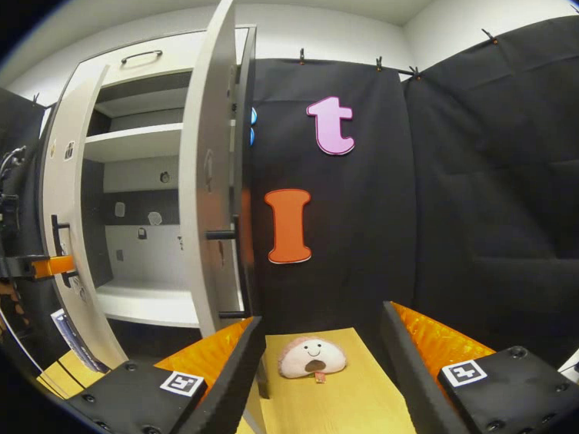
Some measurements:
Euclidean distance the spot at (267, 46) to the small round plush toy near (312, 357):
174.2 centimeters
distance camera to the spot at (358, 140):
92.7 centimeters
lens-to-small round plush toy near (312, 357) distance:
61.4 centimeters
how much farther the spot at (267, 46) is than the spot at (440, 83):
35.4 centimeters
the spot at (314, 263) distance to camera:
92.6 centimeters
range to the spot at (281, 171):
90.2 centimeters
